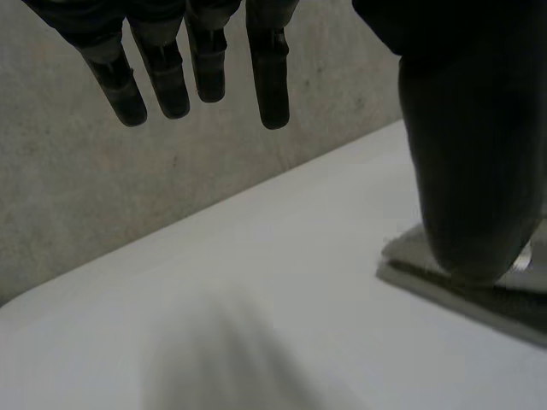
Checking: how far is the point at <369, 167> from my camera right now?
Estimated at 56.7 cm.
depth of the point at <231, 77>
The camera is 62.1 cm from the point at <231, 77>.
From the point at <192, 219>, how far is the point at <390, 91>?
Just about 53.2 cm.
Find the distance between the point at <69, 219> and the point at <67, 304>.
Straight line: 16.0 cm.
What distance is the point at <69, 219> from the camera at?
55.9 cm or so.
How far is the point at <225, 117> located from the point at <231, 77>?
approx 7.4 cm
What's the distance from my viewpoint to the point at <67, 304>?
Maybe 46.3 cm.
